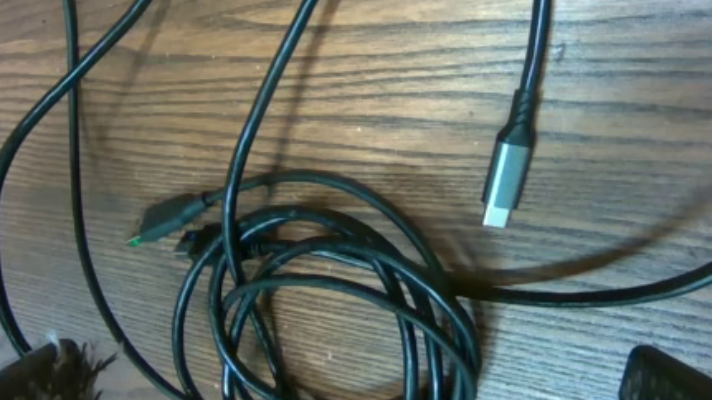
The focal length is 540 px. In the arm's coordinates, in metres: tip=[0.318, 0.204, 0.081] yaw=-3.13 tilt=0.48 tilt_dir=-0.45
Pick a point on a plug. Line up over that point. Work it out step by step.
Plug: pixel (512, 149)
Where the gripper would land: (481, 226)
Offset right in the picture ≈ 0.009 m
Offset up in the picture ≈ 0.028 m
Picture right, in the arm's axes = (cos(yaw), sin(yaw)) = (cos(-3.13), sin(-3.13)) = (-1.000, -0.012)
Picture up, in the arm's axes = (-sin(yaw), cos(yaw)) = (0.012, -1.000)
Move = offset right × picture right + offset up × picture up = 0.009 × (-1.000, -0.012) + 0.028 × (0.012, -1.000) = (-0.009, -0.028) m
Target = tip + move = (0.318, 0.204) + (-0.009, -0.028) = (0.309, 0.176) m
Distance to move = √((-0.009)² + (-0.028)²) = 0.029 m
Lined up to begin with (within 0.02 m)? 0.029 ≥ 0.02, so no
